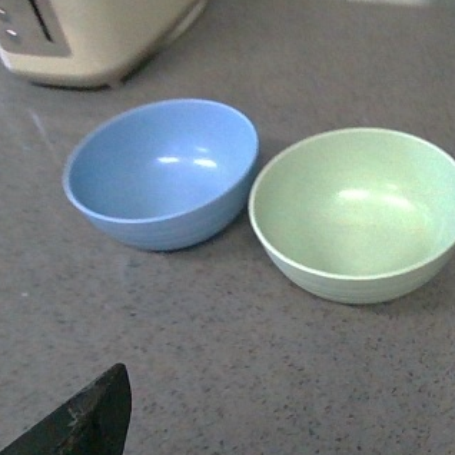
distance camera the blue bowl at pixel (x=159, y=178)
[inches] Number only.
17.2
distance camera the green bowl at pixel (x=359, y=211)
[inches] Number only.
15.7
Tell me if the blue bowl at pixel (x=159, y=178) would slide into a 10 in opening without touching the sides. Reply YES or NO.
YES
